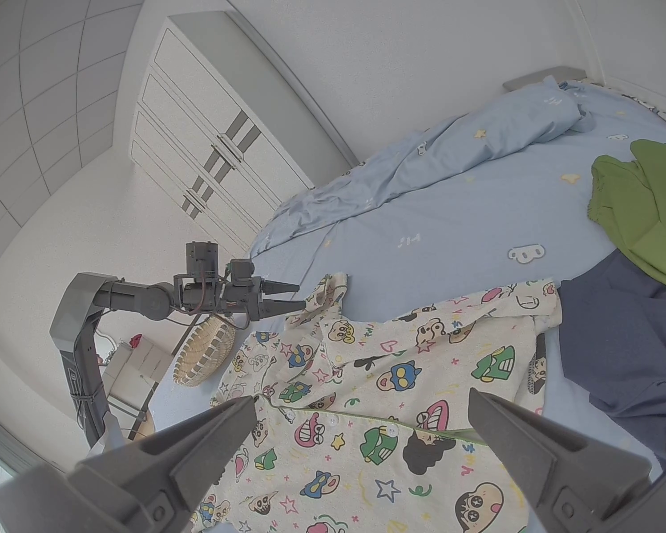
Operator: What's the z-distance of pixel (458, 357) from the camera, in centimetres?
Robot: It's roughly 22.5 cm from the lens.
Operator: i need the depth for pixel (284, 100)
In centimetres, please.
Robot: It's about 138.1 cm away.
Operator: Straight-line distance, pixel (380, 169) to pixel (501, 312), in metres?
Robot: 0.643 m or so.
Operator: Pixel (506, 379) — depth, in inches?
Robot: Somewhere near 6.4 in.
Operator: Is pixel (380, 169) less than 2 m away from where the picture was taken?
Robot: yes
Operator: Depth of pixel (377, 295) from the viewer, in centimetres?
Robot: Maybe 40.3 cm.
